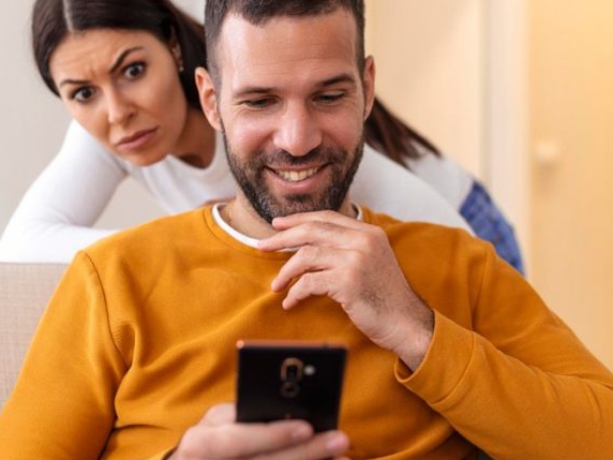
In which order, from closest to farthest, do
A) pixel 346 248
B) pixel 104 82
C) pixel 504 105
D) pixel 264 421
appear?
pixel 264 421
pixel 346 248
pixel 104 82
pixel 504 105

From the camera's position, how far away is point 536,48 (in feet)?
14.3

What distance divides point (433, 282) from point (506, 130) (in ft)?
9.68

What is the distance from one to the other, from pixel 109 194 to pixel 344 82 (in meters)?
0.99

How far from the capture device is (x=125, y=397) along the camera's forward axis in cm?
125

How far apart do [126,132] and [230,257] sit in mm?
666

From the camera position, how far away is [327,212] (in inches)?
50.1

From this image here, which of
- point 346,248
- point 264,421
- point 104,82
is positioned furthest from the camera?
point 104,82

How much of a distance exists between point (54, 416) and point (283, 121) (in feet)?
1.29

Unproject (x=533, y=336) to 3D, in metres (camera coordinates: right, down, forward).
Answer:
(0.26, 0.12, 1.35)

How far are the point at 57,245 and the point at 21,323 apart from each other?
48cm

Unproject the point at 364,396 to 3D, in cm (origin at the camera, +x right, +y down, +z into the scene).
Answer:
(6, 18, 126)

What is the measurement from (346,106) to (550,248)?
10.4 feet

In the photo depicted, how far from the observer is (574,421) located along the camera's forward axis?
4.04 feet

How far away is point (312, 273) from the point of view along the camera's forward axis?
1.22 meters

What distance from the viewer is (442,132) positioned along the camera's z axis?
4280 mm

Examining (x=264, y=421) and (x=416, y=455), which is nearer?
(x=264, y=421)

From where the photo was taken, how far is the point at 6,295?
1.48 meters

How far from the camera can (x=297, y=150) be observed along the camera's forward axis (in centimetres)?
127

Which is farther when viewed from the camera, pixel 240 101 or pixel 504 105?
pixel 504 105

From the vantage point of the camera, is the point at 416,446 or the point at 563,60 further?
the point at 563,60

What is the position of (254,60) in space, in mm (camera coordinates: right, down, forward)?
(-56, -182, 1271)

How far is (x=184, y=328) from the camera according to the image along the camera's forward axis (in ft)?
4.23
